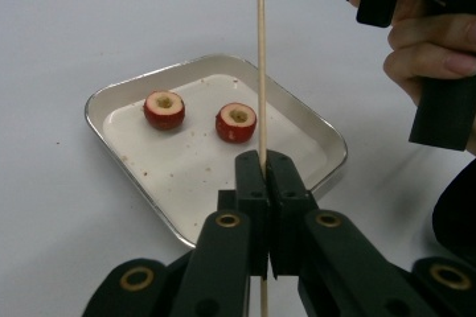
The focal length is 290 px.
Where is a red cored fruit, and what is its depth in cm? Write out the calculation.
Position in the image: (236, 118)
Opposite edges: (236, 103), (236, 143)
Size in pixels = 143 − 103 = 40 px
Physical size ≈ 3.0 cm
Depth = focal length × physical size / size in pixels = 290 × 3.0 / 40 = 21.8 cm
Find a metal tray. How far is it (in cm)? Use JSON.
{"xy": [176, 161], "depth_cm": 19.6}
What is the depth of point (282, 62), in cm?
31.4
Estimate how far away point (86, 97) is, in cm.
22.3
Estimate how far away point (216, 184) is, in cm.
19.1
